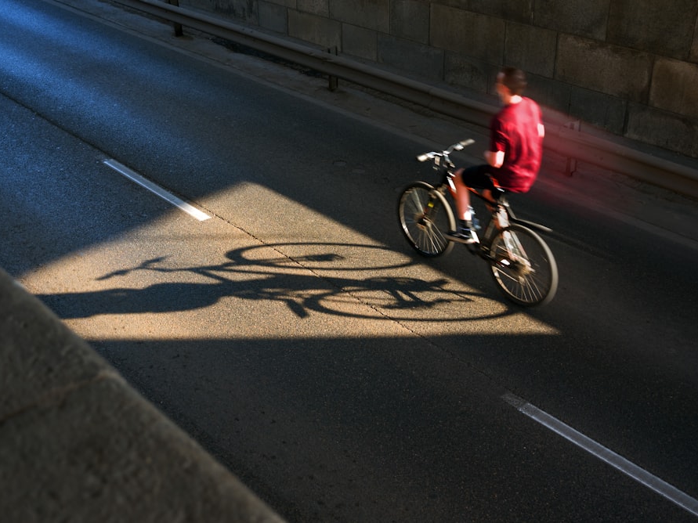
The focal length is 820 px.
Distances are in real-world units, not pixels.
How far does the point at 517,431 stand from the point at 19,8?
16.2m

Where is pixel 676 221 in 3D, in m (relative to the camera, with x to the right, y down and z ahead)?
(3.45, -0.42, 8.65)

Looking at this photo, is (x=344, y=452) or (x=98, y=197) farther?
(x=98, y=197)

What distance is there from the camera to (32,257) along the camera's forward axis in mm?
7861

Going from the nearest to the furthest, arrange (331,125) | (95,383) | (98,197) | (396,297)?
(95,383)
(396,297)
(98,197)
(331,125)

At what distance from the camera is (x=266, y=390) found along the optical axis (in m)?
5.98

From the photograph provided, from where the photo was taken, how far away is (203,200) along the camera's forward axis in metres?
9.13

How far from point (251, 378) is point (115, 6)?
14.4 m

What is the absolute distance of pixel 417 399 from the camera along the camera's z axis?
5875mm

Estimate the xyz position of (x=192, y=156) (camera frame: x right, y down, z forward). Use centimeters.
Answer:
(-197, -132, 1025)

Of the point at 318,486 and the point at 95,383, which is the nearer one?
the point at 95,383

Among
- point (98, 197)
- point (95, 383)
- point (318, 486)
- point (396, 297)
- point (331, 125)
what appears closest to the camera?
point (95, 383)

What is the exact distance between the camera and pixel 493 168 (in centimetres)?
691

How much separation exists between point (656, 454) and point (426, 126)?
6.96 meters

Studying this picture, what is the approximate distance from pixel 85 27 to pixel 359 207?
1019 cm

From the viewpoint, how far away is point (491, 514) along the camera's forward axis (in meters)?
4.88

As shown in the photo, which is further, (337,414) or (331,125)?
(331,125)

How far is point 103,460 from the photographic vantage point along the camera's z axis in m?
1.62

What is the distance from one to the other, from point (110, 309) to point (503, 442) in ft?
11.7

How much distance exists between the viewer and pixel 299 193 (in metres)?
9.23

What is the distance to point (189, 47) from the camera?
50.0 feet

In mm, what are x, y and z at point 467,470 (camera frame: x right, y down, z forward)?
(756, 1335, 5227)

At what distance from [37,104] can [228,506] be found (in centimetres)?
1164
